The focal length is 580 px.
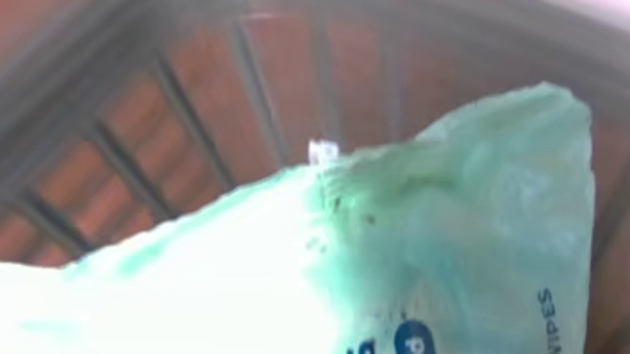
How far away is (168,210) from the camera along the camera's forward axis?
28.5 cm

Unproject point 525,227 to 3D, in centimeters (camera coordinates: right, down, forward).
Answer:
(2.8, 0.7, 7.5)

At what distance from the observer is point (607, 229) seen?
0.223 m

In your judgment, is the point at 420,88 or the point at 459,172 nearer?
the point at 459,172

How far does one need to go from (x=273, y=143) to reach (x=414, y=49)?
0.346 ft

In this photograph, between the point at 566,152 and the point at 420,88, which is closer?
the point at 566,152

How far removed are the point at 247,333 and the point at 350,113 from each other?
8.48 inches

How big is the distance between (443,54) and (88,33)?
0.131m

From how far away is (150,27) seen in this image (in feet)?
0.806

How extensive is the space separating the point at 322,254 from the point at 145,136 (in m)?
0.207

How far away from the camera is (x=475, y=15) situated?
0.213 m

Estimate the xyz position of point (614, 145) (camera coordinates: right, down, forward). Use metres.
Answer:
(0.108, -0.012, 0.199)

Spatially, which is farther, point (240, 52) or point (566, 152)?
point (240, 52)

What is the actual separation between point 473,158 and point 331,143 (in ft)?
0.716

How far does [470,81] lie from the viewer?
220 millimetres

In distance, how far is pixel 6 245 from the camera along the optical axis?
0.226 metres

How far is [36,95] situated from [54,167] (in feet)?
0.088

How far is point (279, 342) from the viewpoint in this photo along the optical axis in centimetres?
6.6

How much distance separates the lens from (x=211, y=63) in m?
0.267

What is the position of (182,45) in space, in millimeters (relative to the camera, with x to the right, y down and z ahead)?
(-53, -54, 256)

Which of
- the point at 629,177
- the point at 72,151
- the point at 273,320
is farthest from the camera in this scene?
the point at 72,151

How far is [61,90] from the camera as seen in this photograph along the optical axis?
8.94 inches

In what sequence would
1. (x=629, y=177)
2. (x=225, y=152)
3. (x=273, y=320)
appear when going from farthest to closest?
(x=225, y=152), (x=629, y=177), (x=273, y=320)
